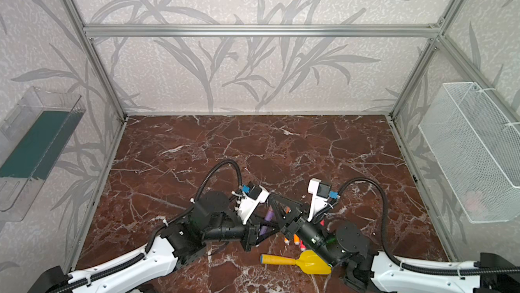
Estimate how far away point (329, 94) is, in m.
1.22
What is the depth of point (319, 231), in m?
0.63
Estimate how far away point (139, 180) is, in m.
1.03
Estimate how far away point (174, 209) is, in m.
0.96
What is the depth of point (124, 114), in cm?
126.3
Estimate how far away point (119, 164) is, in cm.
108.0
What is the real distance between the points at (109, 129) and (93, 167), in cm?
19.8
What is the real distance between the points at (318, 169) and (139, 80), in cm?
77.9
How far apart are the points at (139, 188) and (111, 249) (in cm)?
21.4
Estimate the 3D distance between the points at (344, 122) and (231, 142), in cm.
48.9
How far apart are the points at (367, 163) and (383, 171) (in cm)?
6.1
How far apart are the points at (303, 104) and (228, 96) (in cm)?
32.9
